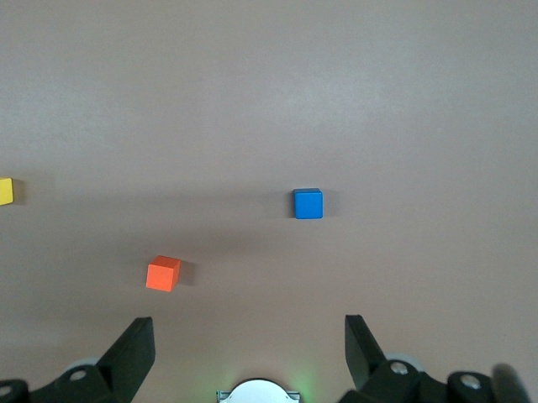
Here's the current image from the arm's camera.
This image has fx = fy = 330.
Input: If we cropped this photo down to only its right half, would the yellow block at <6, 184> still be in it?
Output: no
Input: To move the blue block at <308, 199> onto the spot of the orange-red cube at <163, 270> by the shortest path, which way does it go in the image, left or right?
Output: left
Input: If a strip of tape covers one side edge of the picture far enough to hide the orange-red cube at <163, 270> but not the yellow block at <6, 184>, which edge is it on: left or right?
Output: right
